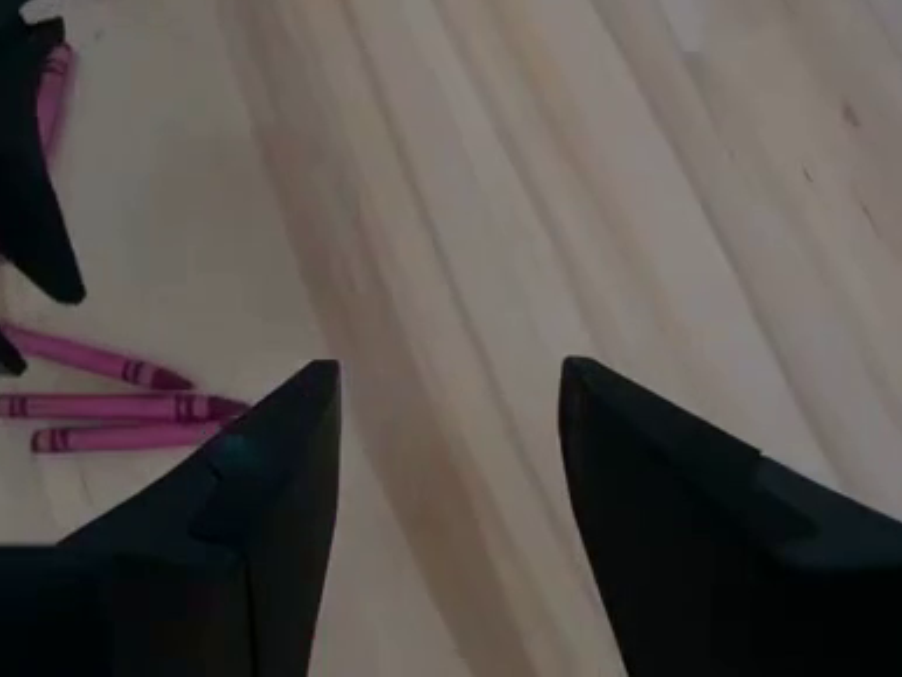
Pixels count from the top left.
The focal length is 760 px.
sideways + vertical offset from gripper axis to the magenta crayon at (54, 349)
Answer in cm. 12.9 cm left, then 7.1 cm down
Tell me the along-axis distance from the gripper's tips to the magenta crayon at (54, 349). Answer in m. roughly 0.149 m
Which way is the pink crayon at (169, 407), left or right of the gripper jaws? left
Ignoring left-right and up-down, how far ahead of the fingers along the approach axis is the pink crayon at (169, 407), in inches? roughly 5.2 in
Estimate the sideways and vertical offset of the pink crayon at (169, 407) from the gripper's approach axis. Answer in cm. 8.5 cm left, then 8.6 cm down
